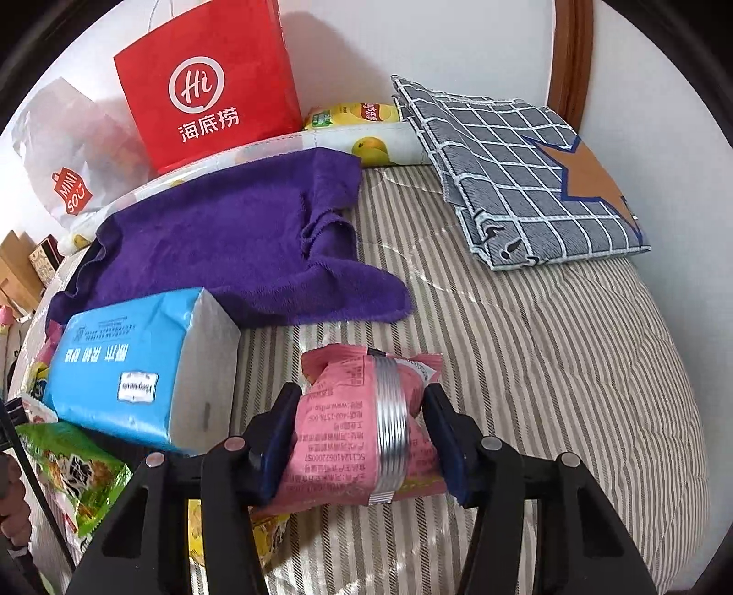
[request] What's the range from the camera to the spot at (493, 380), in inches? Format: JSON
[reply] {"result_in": 6.0}
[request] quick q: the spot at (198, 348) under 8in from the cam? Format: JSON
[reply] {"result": true}
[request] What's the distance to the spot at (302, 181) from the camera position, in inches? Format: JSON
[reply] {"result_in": 10.7}
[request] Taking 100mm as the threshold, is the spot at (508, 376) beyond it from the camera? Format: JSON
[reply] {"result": true}
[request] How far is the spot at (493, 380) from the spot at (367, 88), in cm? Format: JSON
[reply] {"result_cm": 44.8}
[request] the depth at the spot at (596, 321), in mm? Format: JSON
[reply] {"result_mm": 170}
